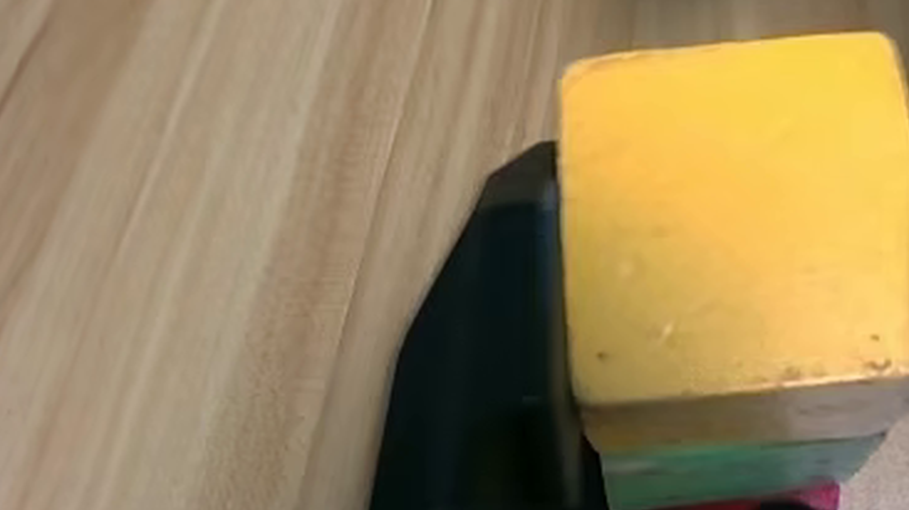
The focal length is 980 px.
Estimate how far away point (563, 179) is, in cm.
11.0
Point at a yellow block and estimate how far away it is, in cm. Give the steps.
Position in the image: (754, 293)
Opposite edges: (733, 46), (769, 441)
Size in pixels = sqrt((769 - 733)^2 + (441 - 46)^2) = 397 px
True size ≈ 4.5 cm
Distance from the camera = focal length * true size / size in pixels = 980 * 4.5 / 397 = 11.1 cm
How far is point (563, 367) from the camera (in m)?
0.088
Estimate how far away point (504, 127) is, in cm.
24.7
